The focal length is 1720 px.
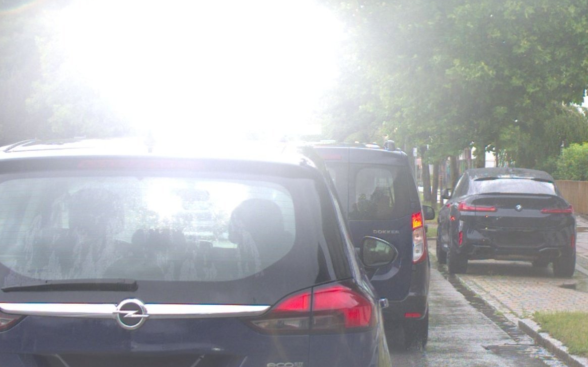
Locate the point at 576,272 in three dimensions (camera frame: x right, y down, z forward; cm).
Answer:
(423, 133, 2576)

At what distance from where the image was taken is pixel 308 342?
5.78m

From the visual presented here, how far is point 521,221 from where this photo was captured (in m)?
25.3

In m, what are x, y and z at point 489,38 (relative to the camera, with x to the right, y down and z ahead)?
(4.27, -3.15, 37.62)

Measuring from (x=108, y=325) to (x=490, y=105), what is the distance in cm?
3528

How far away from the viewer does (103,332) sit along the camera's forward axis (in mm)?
5743

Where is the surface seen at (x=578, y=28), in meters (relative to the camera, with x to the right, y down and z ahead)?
(6.37, -3.45, 38.45)

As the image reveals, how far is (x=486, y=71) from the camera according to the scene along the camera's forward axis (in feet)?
118

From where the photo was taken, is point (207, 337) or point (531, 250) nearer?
point (207, 337)

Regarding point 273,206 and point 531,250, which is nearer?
point 273,206

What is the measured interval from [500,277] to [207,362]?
19948 mm

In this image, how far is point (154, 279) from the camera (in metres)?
5.75

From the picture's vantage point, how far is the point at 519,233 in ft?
82.9

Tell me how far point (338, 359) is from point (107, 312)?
31.0 inches

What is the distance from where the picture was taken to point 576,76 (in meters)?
36.8

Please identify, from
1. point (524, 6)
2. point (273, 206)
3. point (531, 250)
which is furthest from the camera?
point (524, 6)

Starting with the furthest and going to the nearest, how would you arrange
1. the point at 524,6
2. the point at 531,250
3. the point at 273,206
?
the point at 524,6 → the point at 531,250 → the point at 273,206

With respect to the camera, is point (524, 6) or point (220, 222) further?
point (524, 6)

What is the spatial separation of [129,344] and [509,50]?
32.6 meters

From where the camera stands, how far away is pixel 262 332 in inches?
227

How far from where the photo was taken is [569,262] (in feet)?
85.5

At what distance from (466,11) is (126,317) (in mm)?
33281

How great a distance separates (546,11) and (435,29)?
325cm
